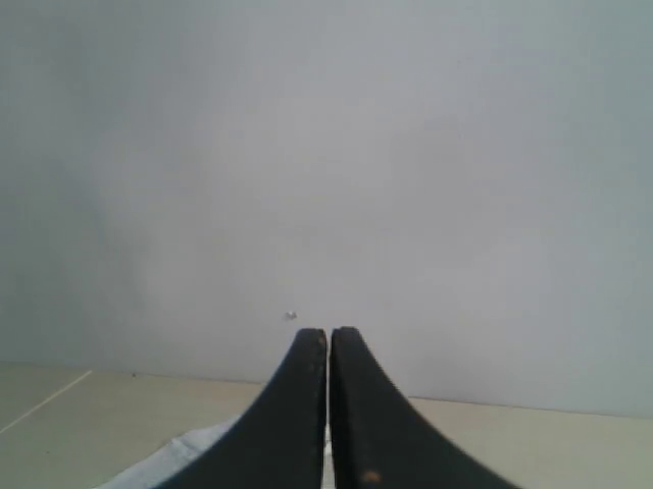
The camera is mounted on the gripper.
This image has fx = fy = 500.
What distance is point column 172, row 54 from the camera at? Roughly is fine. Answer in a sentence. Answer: From the viewpoint of this photo, point column 172, row 54 is 58 centimetres away.
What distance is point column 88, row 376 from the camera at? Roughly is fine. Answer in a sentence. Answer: From the viewpoint of this photo, point column 88, row 376 is 87 centimetres away.
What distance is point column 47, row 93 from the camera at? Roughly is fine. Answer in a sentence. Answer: From the viewpoint of this photo, point column 47, row 93 is 67 centimetres away.
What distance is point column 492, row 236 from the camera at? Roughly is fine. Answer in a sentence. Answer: From the viewpoint of this photo, point column 492, row 236 is 52 centimetres away.
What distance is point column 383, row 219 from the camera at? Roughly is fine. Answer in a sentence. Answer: From the viewpoint of this photo, point column 383, row 219 is 57 centimetres away.
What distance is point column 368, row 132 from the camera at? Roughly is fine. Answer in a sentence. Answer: From the viewpoint of this photo, point column 368, row 132 is 53 centimetres away.
